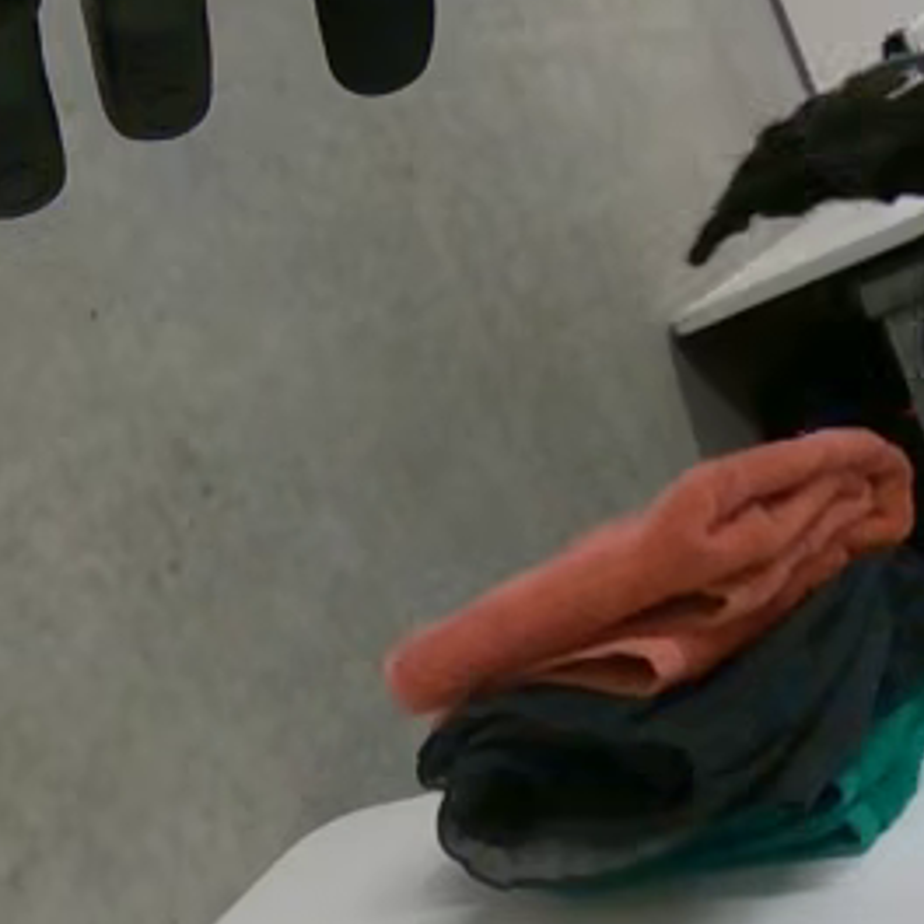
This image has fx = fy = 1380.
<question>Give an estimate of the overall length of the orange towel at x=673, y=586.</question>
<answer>The true length of the orange towel at x=673, y=586, not its pixel size, is 21.3 cm.</answer>
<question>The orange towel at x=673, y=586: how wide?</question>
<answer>A grasp on the orange towel at x=673, y=586 requires a jaw opening of about 7.2 cm.</answer>
